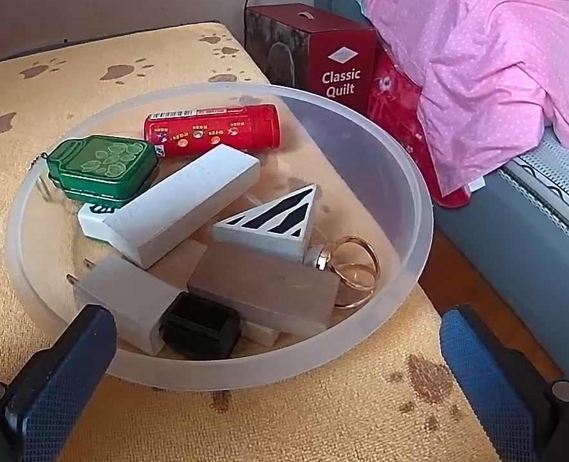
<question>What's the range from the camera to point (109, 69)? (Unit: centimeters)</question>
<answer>38</answer>
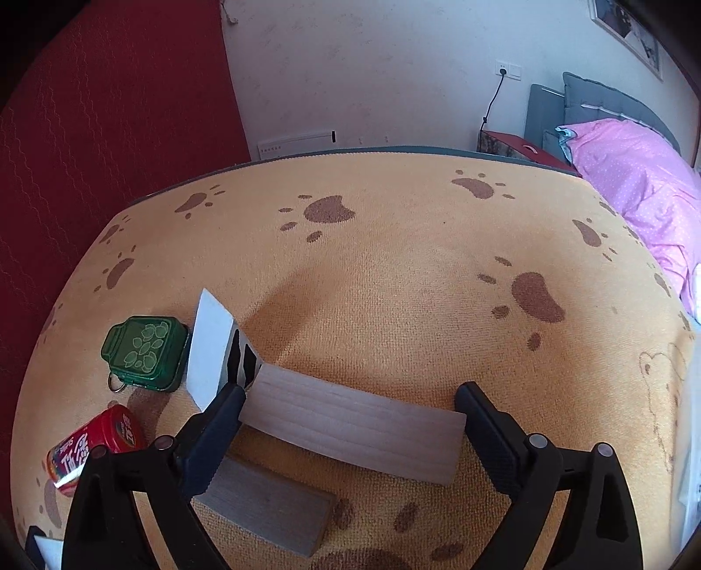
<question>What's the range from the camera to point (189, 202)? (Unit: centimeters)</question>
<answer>25</answer>
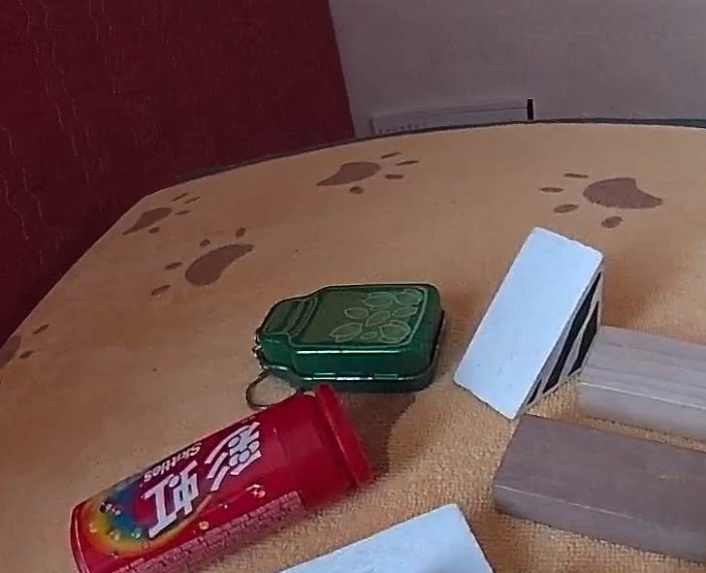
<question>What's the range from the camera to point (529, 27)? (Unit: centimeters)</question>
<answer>132</answer>
